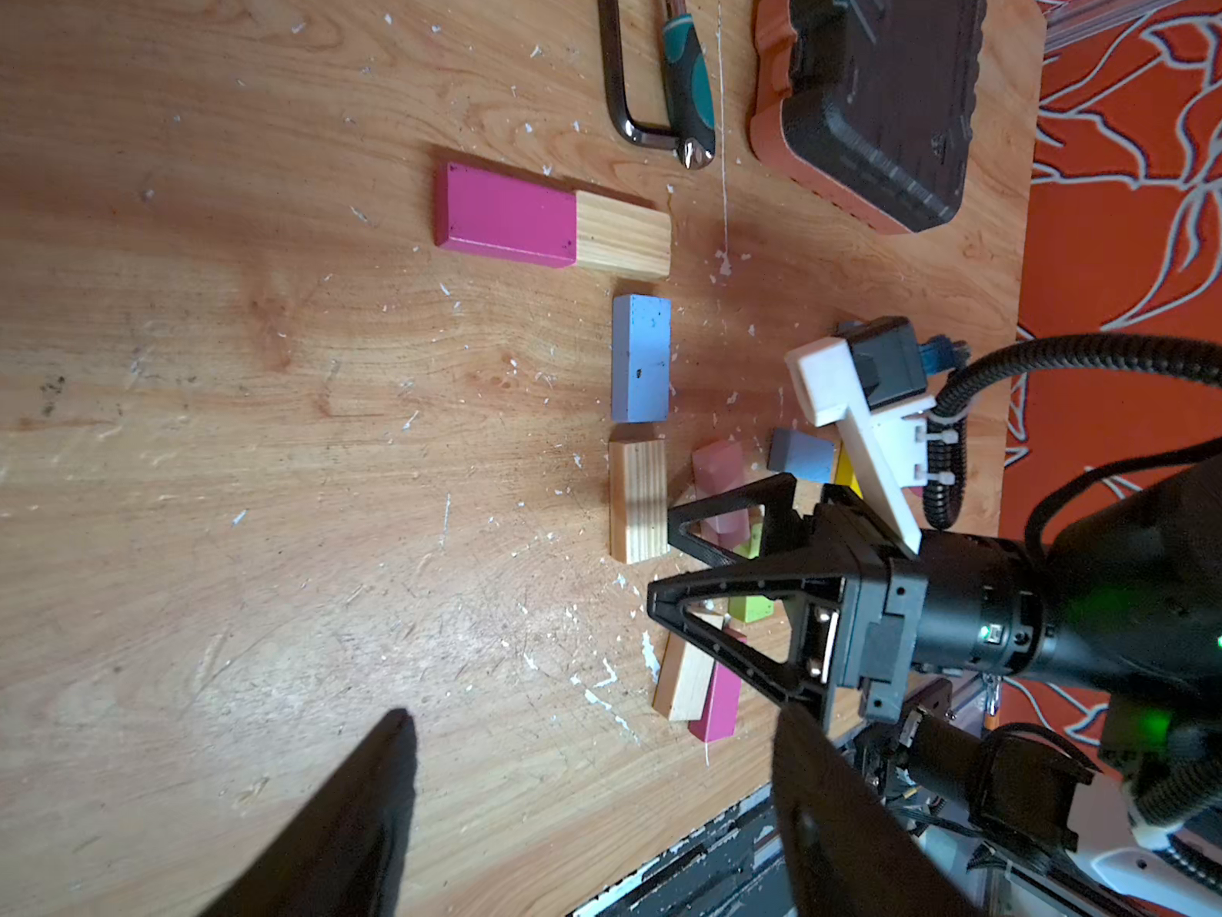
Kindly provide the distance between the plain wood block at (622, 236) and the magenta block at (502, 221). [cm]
6.4 cm
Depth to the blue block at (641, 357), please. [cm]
26.2 cm
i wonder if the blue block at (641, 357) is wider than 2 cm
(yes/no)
yes
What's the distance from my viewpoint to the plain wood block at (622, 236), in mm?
249 mm
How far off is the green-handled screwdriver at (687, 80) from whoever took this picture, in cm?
26.0 cm
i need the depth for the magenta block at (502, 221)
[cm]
21.2 cm
